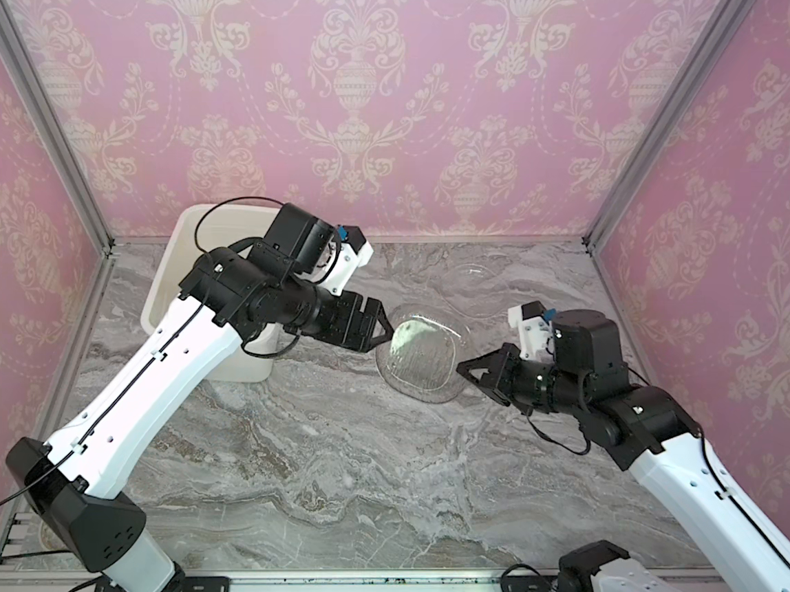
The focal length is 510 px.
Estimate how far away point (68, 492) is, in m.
0.404
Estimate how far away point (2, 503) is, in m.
0.399
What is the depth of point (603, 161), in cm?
110.8
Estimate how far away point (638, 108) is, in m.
1.002
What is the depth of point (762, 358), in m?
0.808
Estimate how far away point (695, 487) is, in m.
0.468
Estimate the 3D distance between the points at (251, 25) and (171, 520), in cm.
84.6
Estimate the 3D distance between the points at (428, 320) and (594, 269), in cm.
69.4
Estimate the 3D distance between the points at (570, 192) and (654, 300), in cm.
29.5
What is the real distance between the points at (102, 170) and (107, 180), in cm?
2.7
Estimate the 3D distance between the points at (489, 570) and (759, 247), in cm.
67.1
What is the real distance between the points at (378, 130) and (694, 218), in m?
0.617
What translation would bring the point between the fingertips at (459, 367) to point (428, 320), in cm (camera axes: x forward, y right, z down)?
2.3, -4.1, -6.9
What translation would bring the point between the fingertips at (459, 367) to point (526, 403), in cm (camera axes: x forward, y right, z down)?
-9.7, 6.1, 3.2
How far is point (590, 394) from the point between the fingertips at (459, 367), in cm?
21.5
